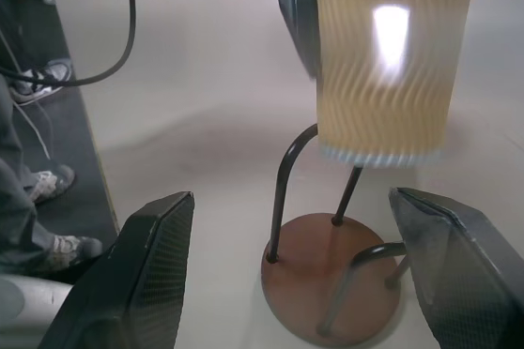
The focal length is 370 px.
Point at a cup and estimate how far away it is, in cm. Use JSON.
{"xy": [393, 0], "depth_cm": 12.7}
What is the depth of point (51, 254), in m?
0.980
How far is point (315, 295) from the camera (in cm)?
27.3
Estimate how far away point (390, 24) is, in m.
0.130
